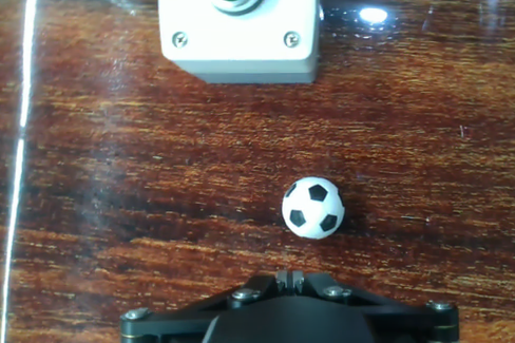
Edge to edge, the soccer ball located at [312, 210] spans 0.03 m.
